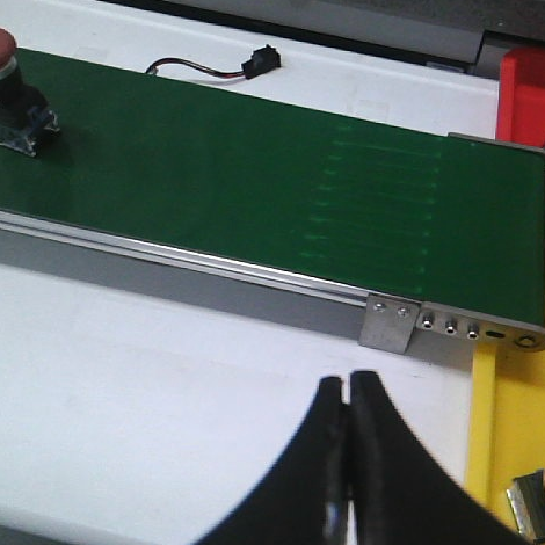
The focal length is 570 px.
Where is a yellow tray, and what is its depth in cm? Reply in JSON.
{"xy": [527, 415], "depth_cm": 38.6}
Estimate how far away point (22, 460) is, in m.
0.347
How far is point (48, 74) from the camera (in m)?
0.434
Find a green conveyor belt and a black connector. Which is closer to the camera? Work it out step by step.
Green conveyor belt: at (413, 215), depth ≈ 38.7 cm
Black connector: at (263, 60), depth ≈ 55.4 cm
Compare the depths: 38.7 < 55.4
Answer: green conveyor belt
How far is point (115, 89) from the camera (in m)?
0.431
